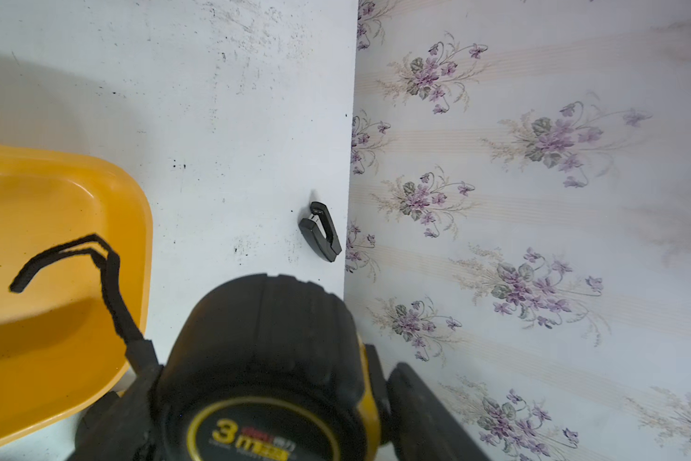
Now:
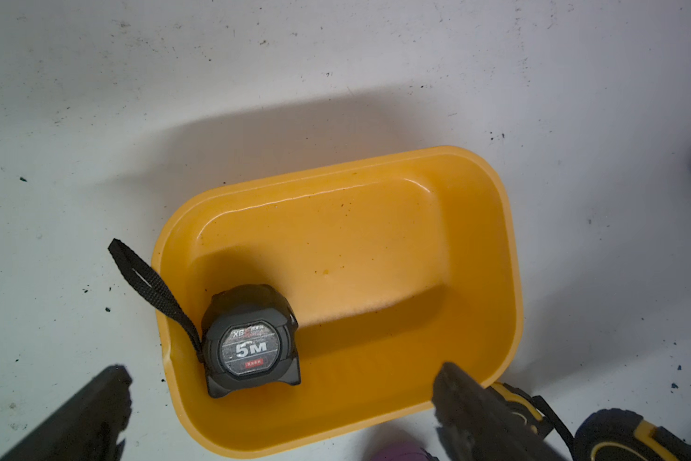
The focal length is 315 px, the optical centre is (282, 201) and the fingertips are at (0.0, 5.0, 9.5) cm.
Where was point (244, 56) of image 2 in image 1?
out of view
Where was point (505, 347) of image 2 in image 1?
[119, 365]
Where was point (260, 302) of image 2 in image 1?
out of view
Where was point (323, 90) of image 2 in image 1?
out of view
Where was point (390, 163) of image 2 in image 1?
[29, 159]
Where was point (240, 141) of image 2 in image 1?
out of view
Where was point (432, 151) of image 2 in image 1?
[81, 160]
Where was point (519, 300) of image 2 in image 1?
[144, 317]
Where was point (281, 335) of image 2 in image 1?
out of view
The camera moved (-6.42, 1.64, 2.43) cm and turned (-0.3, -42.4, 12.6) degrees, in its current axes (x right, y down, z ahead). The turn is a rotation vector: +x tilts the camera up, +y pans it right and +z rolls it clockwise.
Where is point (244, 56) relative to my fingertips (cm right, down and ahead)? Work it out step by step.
Match in image 1: out of view, so can't triangulate
Depth: about 25.8 cm
Right of the camera: about -3.1 cm
Down from the camera: about -11.1 cm
Offset = (right, down, depth) - fingertips = (-3.1, -11.1, 25.8) - (0.0, 5.0, 9.5) = (-3.1, -16.1, 16.3) cm
Between the fingers? no
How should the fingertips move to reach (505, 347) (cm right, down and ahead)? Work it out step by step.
Match in image 1: (119, 365)
Lens distortion: small
With the camera's turn undone = (119, 365) rotated by (0.3, 42.4, -12.6) degrees = (403, 360)
Shift in x = 403 - 505 = -102 px
Pixels from centre = 403 - 282 = 121 px
Depth = (focal length * move right - pixels from centre * move ahead) / shift = (315 * (-6.42) - 121 * 2.43) / (-102) = (-2022.3 - 294.03) / (-102) = -2316.33 / (-102) = 22.7 cm
Right of the camera: about 16.2 cm
Down from the camera: about 9.8 cm
Offset = (right, down, depth) - fingertips = (16.2, 9.8, 22.7) - (0.0, 5.0, 9.5) = (16.2, 4.8, 13.2) cm
Between the fingers? no
